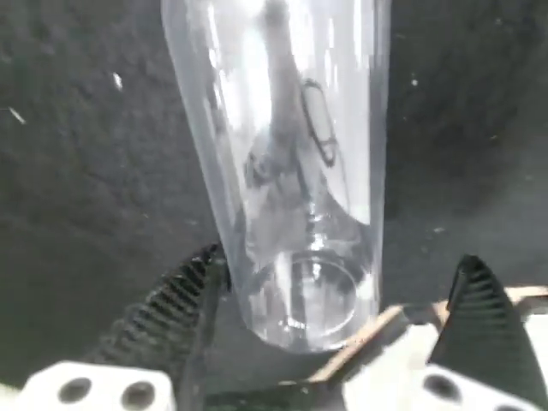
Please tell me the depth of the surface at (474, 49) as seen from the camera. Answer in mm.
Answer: It's 103 millimetres away.
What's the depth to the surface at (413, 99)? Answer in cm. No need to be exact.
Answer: It's roughly 11 centimetres from the lens.
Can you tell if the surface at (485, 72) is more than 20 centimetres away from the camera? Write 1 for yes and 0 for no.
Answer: 0
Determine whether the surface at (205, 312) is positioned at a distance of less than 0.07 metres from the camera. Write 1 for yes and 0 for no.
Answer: 0
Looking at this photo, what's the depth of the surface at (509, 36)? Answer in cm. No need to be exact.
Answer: About 10 centimetres.
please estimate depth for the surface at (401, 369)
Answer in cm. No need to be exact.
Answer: 18 centimetres, roughly.
